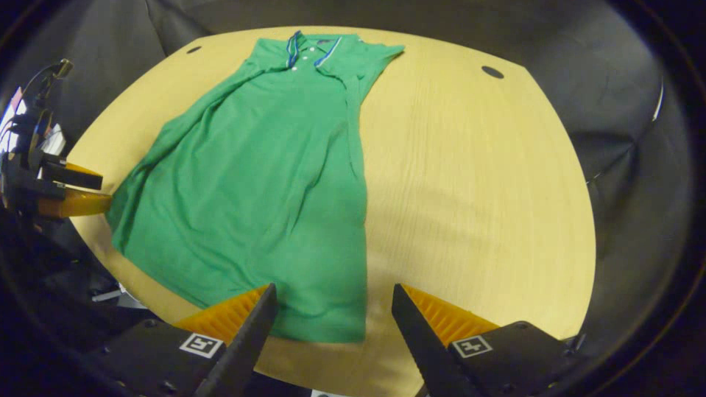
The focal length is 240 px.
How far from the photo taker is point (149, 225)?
19.1 centimetres

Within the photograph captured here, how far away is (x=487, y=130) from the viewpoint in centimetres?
27.5

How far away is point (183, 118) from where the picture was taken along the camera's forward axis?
0.845ft

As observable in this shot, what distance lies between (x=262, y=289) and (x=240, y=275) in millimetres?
64

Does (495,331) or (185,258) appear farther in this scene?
(185,258)

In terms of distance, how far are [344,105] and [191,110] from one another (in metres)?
0.233

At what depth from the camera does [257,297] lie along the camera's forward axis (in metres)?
0.123

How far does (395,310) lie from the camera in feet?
0.450

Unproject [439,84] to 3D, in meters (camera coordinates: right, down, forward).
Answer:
(0.151, -0.214, 0.331)

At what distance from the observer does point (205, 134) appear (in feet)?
0.836

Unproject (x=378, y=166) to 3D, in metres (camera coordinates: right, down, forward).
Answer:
(0.027, -0.038, 0.238)

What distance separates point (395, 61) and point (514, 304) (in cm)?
46.6

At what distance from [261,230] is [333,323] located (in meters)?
0.114

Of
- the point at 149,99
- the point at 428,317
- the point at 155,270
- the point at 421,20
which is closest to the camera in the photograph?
the point at 428,317

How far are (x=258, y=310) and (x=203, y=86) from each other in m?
0.453

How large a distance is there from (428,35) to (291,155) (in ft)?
1.818

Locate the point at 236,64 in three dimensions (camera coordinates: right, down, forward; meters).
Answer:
(-0.243, -0.324, 0.375)

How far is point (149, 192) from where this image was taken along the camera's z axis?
0.210 m

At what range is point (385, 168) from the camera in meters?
0.236

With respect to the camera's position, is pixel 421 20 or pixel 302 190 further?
pixel 421 20

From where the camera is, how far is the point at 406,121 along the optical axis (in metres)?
0.276

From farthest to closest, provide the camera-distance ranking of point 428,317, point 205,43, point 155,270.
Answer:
1. point 205,43
2. point 155,270
3. point 428,317

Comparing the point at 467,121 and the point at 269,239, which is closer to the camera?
the point at 269,239
